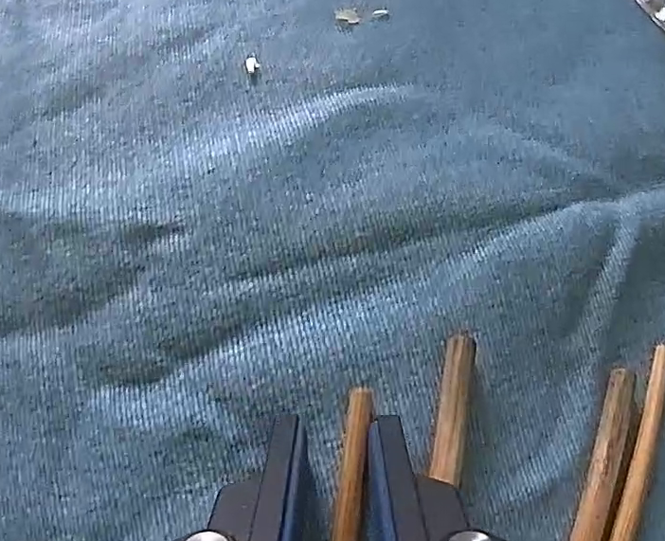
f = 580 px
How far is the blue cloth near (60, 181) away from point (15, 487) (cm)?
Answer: 8.1cm
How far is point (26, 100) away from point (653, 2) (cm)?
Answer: 25.3cm
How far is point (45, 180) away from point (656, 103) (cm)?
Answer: 20.9cm
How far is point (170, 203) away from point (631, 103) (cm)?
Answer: 16.1cm
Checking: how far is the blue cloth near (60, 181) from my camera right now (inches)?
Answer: 5.7in
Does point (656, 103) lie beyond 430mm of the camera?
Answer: No
